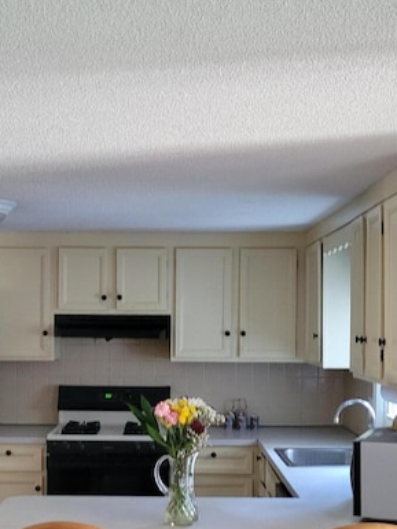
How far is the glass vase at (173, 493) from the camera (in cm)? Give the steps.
Endpoints: (179, 454), (179, 527)
Real size ≈ 24.9 cm
Apparent size = 527 − 454 = 73 px
Focal length ≈ 810 px
Distance = focal length × real size / apparent size = 810 × 24.9 / 73 = 276.3 cm
